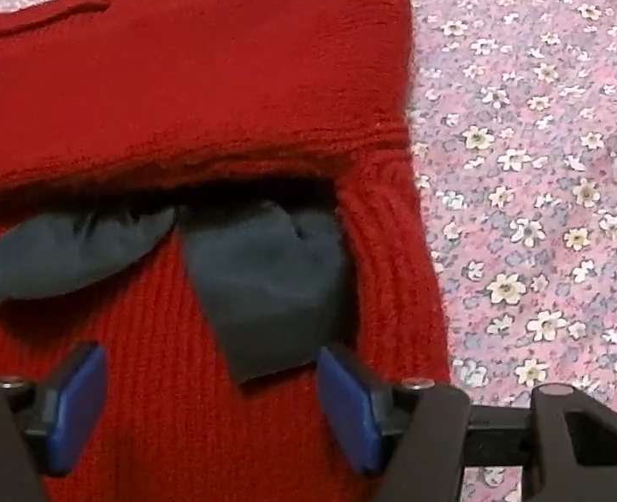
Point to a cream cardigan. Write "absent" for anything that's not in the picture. absent
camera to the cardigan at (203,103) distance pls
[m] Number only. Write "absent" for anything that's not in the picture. 0.237
